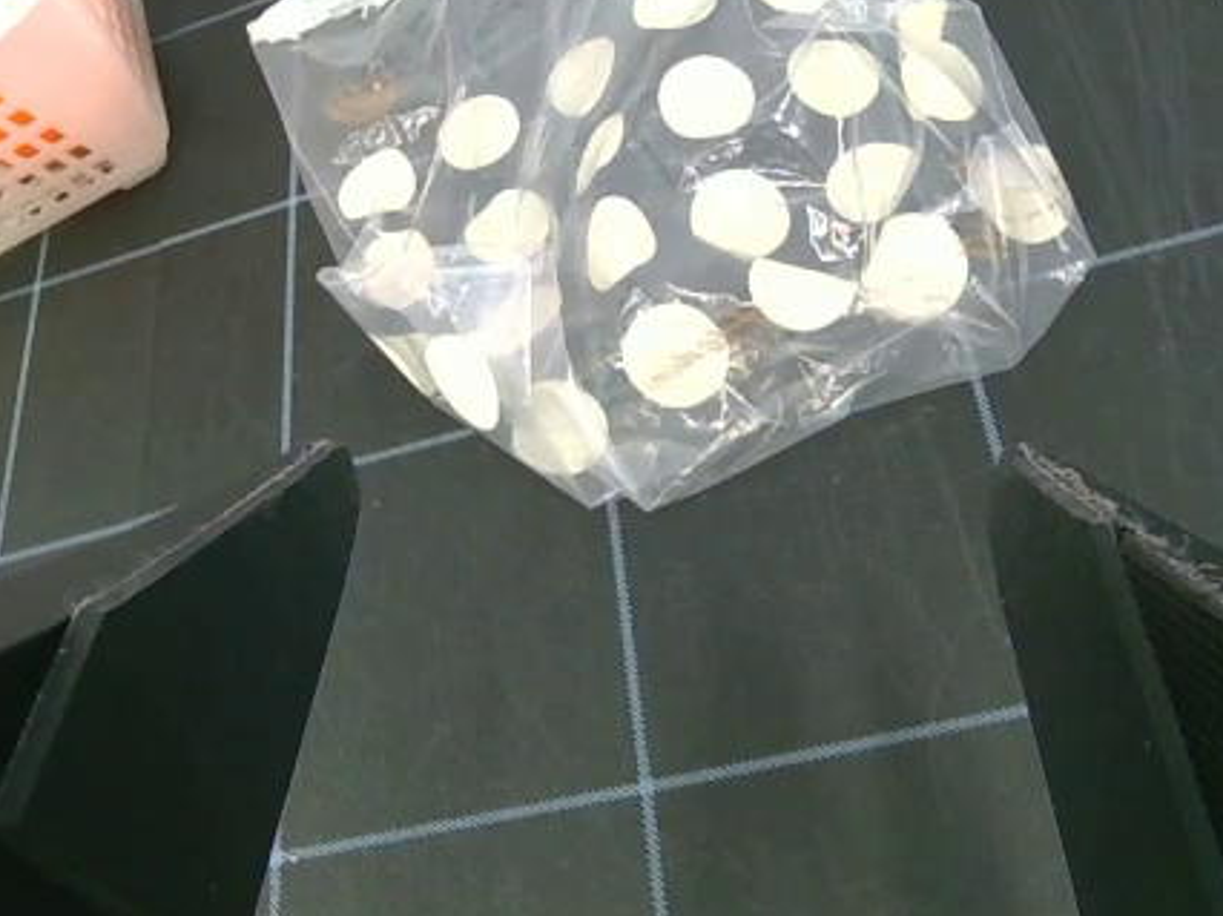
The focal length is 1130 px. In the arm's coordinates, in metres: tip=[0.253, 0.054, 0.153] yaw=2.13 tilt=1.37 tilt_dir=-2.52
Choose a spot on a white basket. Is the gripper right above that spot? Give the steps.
White basket: pixel (10, 122)
Where the gripper would land: (860, 693)
Gap right in the image ≈ -0.252 m
Gap up in the image ≈ 0.179 m
Image right, in the arm's axes = (cos(yaw), sin(yaw)) = (cos(2.13), sin(2.13)) = (-0.531, 0.848)
Image up, in the arm's axes = (-sin(yaw), cos(yaw)) = (-0.848, -0.531)
Move = gap right × image right + gap up × image up = -0.252 × (-0.531, 0.848) + 0.179 × (-0.848, -0.531) = (-0.018, -0.309) m
Goal = tip + move = (0.253, 0.054) + (-0.018, -0.309) = (0.235, -0.255) m
Distance to move = √((-0.018)² + (-0.309)²) = 0.310 m
Lined up (within 0.02 m)? 0.310 ≥ 0.02, so no
